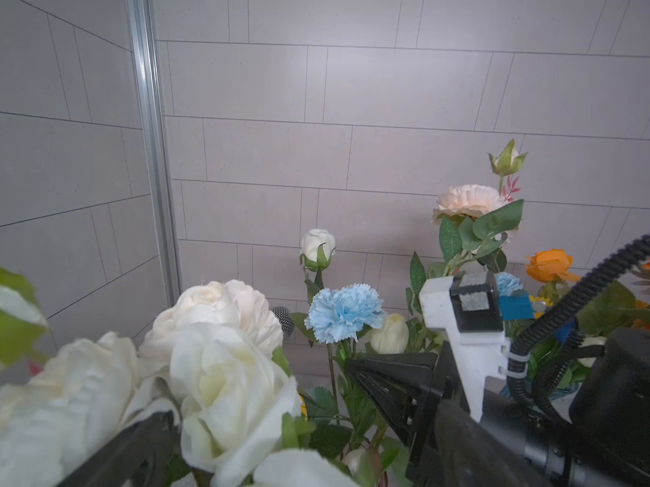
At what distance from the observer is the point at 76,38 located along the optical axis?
36.0cm

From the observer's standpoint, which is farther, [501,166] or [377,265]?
[377,265]

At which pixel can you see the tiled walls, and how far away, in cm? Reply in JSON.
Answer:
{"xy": [389, 126], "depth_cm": 56.1}

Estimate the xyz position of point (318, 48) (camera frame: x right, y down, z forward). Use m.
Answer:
(-0.015, -0.342, 0.516)

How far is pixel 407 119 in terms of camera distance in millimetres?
555

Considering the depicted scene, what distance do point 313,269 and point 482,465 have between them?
0.330m

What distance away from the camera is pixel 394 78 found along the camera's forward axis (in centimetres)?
53.3

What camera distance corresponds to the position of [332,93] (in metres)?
0.541

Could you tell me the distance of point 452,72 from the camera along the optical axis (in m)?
0.522

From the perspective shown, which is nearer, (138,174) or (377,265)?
(138,174)

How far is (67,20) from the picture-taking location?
344 mm

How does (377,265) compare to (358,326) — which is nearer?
(358,326)

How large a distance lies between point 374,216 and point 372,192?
0.167 ft

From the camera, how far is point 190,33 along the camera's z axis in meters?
0.498

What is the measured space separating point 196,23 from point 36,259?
0.451m

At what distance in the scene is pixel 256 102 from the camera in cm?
53.9

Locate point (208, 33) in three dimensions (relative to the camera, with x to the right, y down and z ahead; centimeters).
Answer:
(-21.9, -36.6, 50.0)

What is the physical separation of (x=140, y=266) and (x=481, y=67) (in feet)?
2.418
